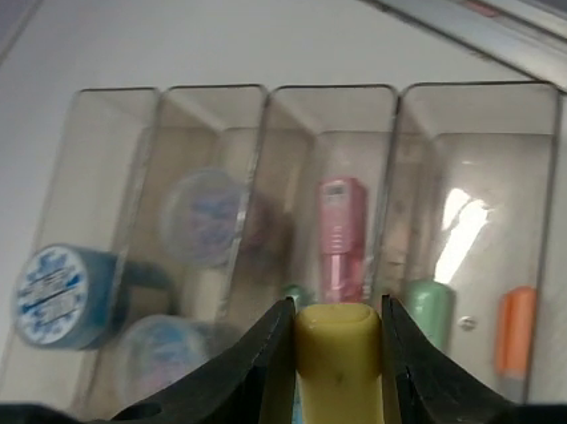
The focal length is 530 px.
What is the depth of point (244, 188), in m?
0.293
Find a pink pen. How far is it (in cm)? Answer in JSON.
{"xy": [344, 242], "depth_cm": 31.1}
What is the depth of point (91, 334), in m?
0.299
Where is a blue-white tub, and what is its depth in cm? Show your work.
Pixel: (57, 298)
Endpoints: (55, 348), (75, 248)
Apparent span = √((75 - 55)² + (348 - 248)²) = 102 px
Actual span ≈ 5.9 cm
Distance = focal length · actual span / apparent span = 530 · 5.9 / 102 = 30.7 cm
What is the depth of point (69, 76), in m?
0.455
